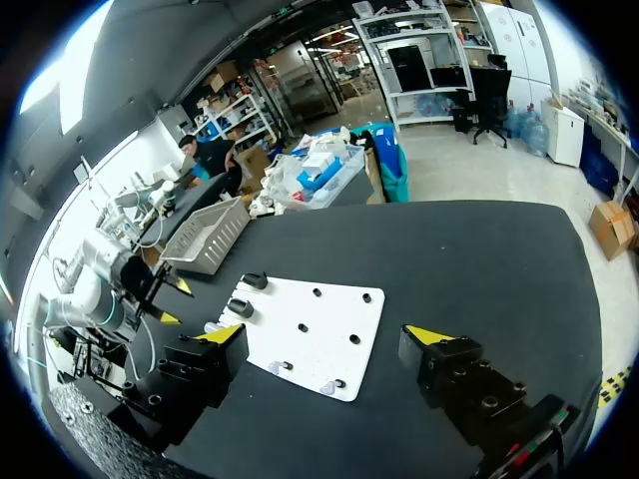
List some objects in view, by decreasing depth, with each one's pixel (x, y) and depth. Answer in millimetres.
1. cardboard box: [253, 162]; 2602 mm
2. cardboard box: [371, 168]; 1065 mm
3. clear plastic bin: [353, 162]; 741 mm
4. gray plastic basket: [202, 242]; 682 mm
5. white pegboard: [317, 337]; 275 mm

